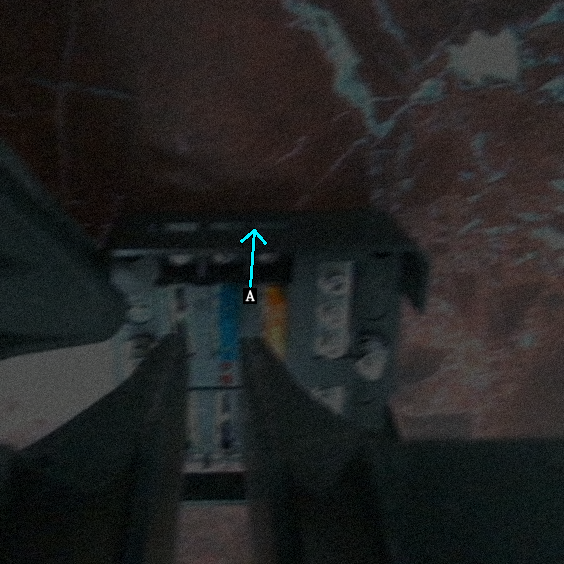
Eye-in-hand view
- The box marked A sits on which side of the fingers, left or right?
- right
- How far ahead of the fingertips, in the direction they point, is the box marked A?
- 35 millimeters
